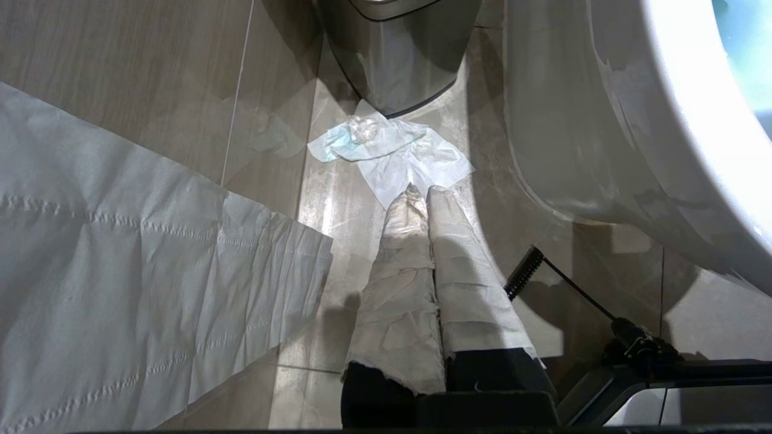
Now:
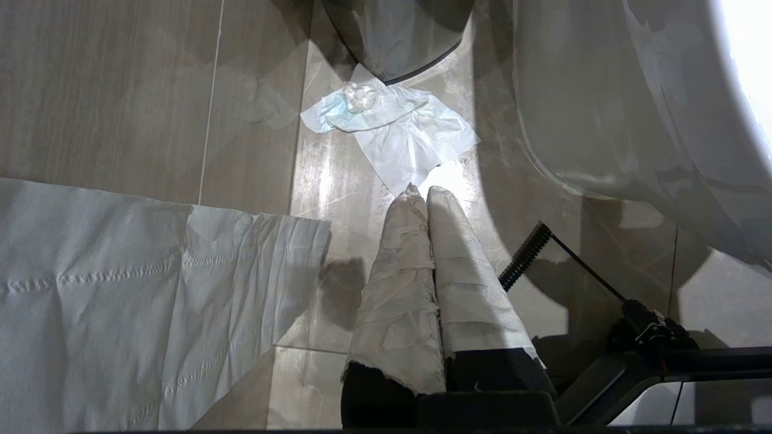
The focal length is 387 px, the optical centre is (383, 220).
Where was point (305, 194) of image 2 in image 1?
[310, 218]
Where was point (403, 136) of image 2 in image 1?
[402, 165]
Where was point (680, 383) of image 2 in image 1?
[665, 390]
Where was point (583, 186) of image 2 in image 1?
[572, 212]
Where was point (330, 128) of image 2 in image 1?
[335, 157]
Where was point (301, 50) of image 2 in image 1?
[310, 87]
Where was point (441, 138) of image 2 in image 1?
[438, 168]
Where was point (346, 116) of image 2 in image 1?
[350, 147]
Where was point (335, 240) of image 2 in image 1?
[337, 262]
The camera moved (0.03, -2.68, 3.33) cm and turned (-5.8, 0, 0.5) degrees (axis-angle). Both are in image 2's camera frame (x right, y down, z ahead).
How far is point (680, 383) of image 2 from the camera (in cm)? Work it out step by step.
In image 1: (665, 390)
Lens distortion: too large to triangulate
Depth ≈ 35.5 cm
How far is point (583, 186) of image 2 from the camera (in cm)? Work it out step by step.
In image 1: (572, 212)
Lens distortion: small
Without the rotation = (572, 212) rotated by (5.8, 0, -0.5) degrees = (573, 171)
Shift in y = 171 - 186 = -15 px
Pixels from centre = 171 - 220 = -49 px
Depth = (focal length * move down - pixels from centre * move ahead) / shift = (387 * (-2.68) - (-49) * 3.33) / (-15) = (-1037.16 - (-163.17)) / (-15) = -873.99 / (-15) = 58.3 cm
